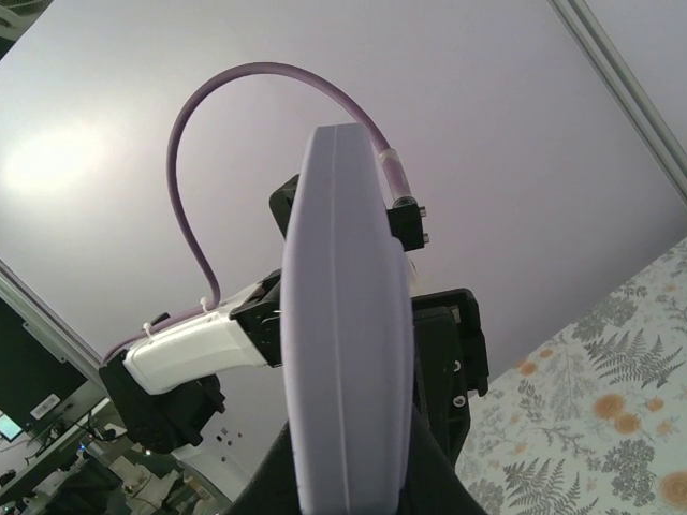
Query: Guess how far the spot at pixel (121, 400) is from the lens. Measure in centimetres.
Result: 47.7cm, roughly.
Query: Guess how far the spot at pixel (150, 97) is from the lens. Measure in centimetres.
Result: It's roughly 75.1cm from the lens.
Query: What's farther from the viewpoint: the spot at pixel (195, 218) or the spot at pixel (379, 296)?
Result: The spot at pixel (195, 218).
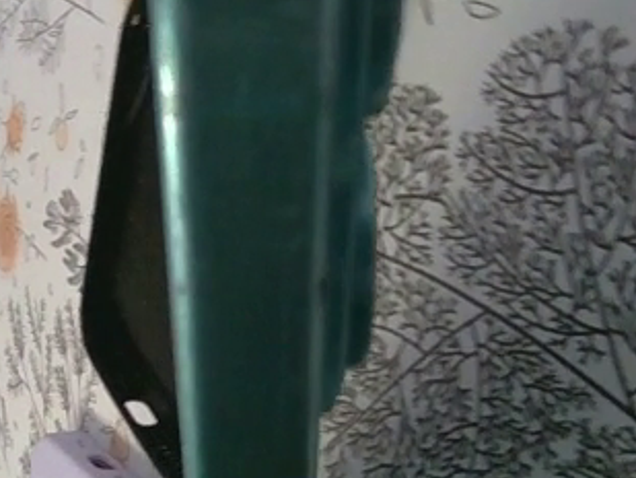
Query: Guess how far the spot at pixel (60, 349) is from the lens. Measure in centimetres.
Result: 26.9cm, roughly.
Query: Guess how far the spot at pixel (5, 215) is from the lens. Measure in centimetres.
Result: It's roughly 31.9cm from the lens.
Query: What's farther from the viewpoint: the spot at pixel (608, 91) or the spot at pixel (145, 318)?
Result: The spot at pixel (145, 318).
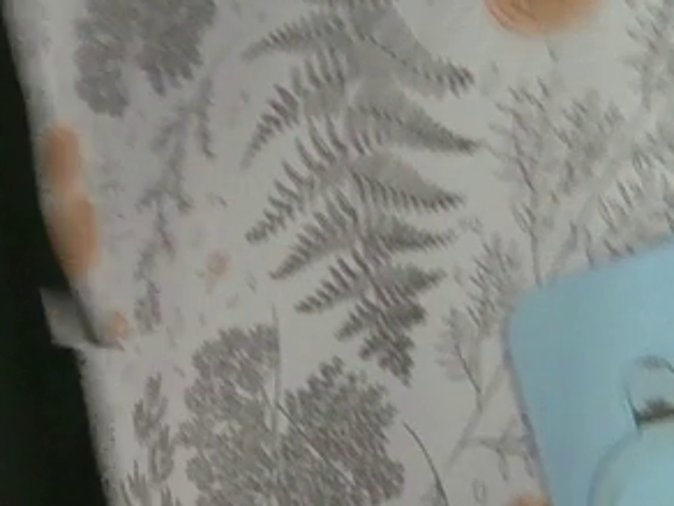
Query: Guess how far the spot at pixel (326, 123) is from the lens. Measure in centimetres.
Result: 38.3cm, roughly.
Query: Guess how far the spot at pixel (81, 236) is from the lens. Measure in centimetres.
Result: It's roughly 46.2cm from the lens.
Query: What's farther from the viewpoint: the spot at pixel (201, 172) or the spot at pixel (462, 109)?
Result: The spot at pixel (201, 172).
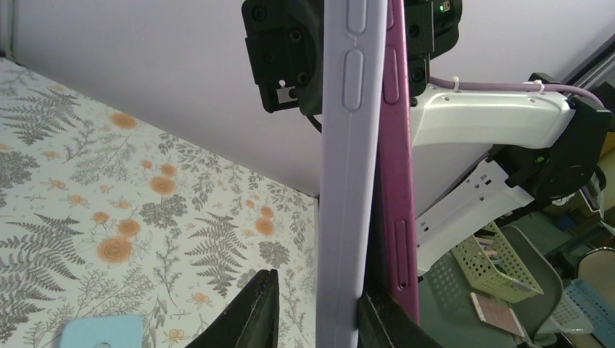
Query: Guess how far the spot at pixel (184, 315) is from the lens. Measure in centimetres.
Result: 40.7cm, roughly.
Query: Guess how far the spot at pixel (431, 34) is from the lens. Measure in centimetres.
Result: It's roughly 17.7cm from the lens.
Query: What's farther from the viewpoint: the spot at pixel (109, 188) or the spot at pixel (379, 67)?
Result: The spot at pixel (109, 188).
